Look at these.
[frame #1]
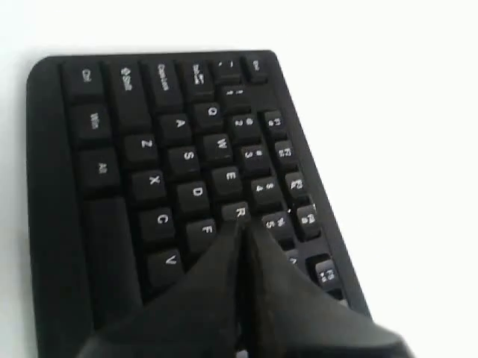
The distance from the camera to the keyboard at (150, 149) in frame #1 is 0.18 m.
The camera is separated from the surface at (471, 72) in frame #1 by 0.34 m.
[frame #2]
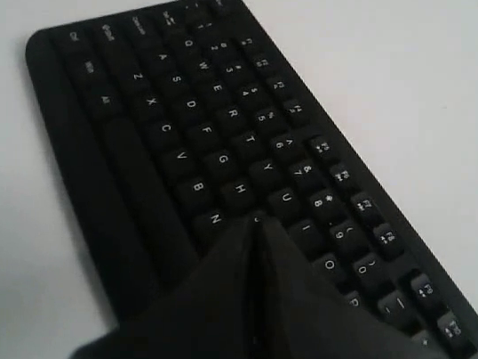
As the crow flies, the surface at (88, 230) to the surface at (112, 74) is 0.09 m.
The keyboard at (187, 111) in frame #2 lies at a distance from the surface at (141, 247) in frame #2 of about 0.08 m.
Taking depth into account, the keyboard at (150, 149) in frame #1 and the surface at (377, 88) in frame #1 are 0.19 m apart.
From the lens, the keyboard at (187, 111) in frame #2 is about 0.24 m away.
